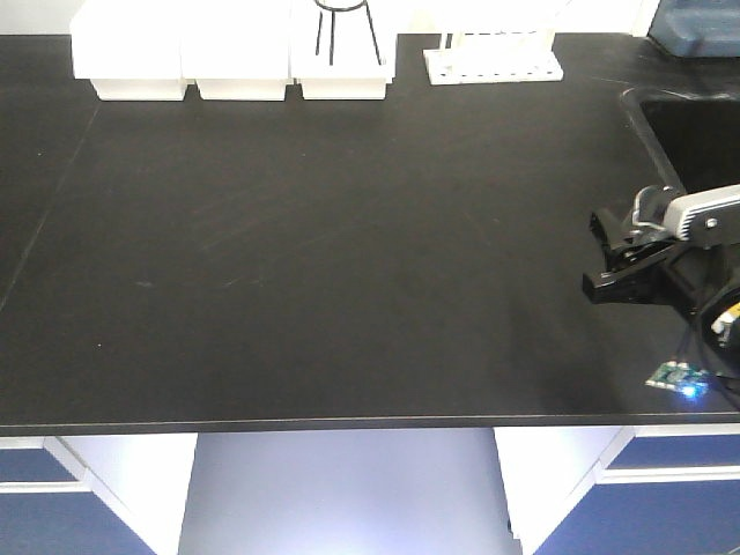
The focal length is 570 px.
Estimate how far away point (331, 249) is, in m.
0.702
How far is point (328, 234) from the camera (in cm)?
71.9
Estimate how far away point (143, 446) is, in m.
0.921
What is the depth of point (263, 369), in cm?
58.9
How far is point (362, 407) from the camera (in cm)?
56.3
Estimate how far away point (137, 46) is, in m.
0.998
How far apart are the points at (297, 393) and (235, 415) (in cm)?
6.4
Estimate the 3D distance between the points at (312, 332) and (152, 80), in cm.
50.4
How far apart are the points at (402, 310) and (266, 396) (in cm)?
17.8
